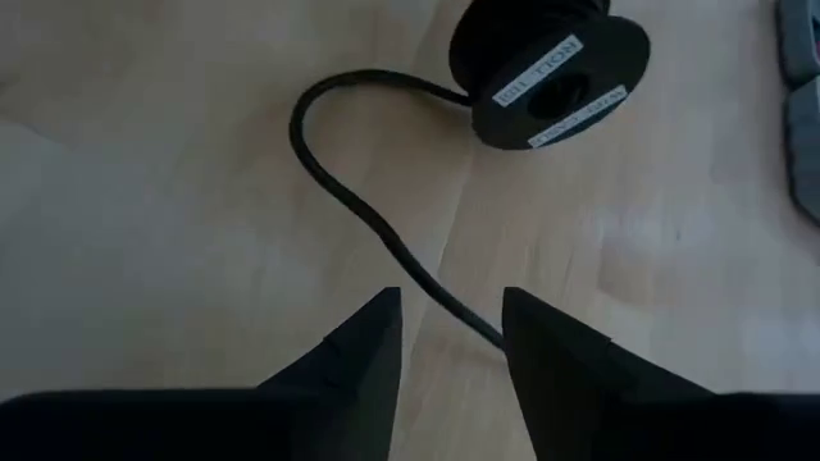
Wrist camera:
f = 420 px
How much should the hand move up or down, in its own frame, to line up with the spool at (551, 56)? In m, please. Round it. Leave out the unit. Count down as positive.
-0.06

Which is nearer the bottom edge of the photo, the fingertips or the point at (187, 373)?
The point at (187, 373).

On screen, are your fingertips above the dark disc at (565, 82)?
No.

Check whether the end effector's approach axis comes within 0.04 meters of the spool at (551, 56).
No.

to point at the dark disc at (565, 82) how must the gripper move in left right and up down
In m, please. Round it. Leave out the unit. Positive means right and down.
(0.05, -0.05)

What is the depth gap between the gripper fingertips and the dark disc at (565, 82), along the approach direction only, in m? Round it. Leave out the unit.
0.07

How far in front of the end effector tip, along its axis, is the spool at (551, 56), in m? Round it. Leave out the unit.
0.05

